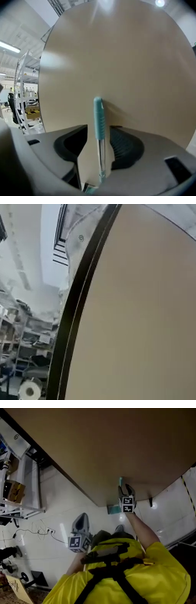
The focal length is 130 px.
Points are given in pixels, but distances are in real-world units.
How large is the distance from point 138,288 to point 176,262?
0.233 meters

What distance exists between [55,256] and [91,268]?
11.808ft

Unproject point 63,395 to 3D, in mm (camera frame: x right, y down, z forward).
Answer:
(-89, 198, 232)

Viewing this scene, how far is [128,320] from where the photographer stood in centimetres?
32.3

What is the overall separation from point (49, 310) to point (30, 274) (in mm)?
1153

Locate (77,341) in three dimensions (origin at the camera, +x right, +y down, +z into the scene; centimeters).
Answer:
(-4.8, 8.5, 28.0)

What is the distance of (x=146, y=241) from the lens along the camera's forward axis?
1.446 feet

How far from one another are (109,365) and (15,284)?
3935mm

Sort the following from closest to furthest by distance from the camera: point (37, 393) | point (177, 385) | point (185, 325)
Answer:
point (177, 385) → point (185, 325) → point (37, 393)

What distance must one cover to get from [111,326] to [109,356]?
7.7 centimetres

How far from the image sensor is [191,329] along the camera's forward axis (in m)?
0.365

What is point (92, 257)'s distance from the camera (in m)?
0.373

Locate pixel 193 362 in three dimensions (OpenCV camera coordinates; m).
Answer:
(0.330, 0.189, 0.325)

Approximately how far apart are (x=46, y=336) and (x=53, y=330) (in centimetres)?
29.4

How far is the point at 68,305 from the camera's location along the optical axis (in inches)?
12.85

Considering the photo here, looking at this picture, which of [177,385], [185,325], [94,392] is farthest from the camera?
[185,325]

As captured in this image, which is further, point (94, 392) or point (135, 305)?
point (135, 305)

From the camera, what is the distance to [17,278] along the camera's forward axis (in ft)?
10.679

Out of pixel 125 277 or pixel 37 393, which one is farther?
pixel 37 393

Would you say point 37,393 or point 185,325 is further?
point 37,393

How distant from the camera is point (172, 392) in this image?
272 mm

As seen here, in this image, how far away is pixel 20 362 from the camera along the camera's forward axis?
330.0cm

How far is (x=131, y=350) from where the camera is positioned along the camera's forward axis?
11.63 inches
